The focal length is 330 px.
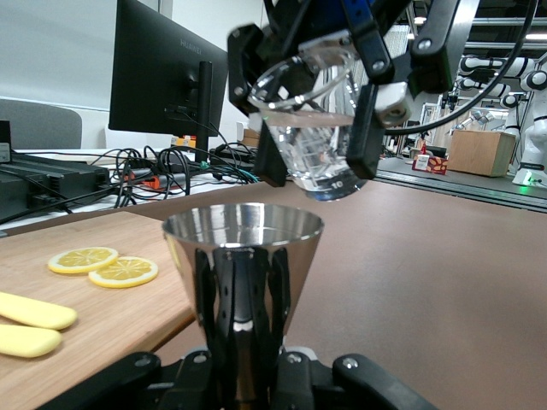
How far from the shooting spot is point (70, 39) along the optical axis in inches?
86.29

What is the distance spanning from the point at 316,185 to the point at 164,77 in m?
0.884

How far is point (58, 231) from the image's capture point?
1.266 ft

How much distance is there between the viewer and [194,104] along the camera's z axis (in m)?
1.094

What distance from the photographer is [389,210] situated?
0.829 metres

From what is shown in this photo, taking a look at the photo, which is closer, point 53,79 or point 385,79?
point 385,79

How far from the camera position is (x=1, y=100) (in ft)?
4.902

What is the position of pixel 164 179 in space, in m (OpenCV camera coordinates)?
(-0.259, -0.067, 0.765)

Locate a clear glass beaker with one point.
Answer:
(313, 137)

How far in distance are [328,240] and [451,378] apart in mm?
301

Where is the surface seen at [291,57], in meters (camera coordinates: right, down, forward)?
(0.010, -0.095, 0.208)

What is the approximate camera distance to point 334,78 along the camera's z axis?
18.8 cm

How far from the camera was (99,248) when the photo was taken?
34.0 cm

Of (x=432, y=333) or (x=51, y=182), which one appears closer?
(x=432, y=333)

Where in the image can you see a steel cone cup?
(243,243)

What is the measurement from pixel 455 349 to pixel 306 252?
0.263m

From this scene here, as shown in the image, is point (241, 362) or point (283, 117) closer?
point (241, 362)

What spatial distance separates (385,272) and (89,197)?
48.8cm

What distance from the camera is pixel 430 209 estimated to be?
0.912 metres
